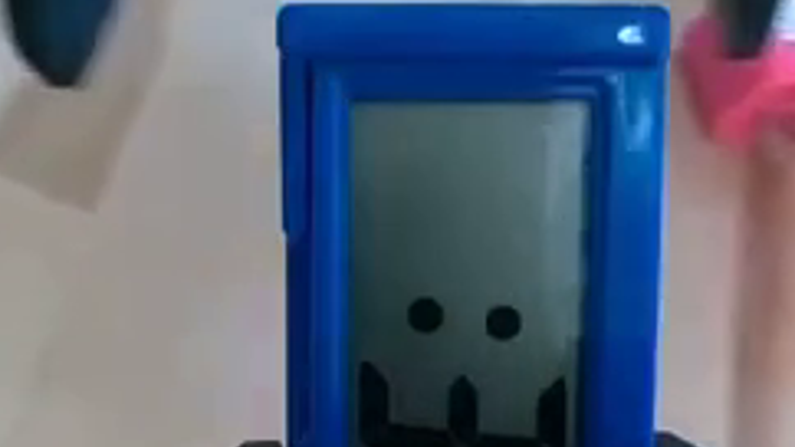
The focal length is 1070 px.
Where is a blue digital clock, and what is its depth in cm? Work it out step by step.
Pixel: (474, 330)
Endpoints: (287, 350), (655, 350)
Span in pixels = 655 − 287 = 368 px
Physical span ≈ 3.3 cm
Depth = focal length × physical span ÷ span in pixels = 1070 × 3.3 ÷ 368 = 9.6 cm
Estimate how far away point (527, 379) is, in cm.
9.6
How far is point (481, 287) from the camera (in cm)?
9.5
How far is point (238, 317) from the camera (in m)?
0.261
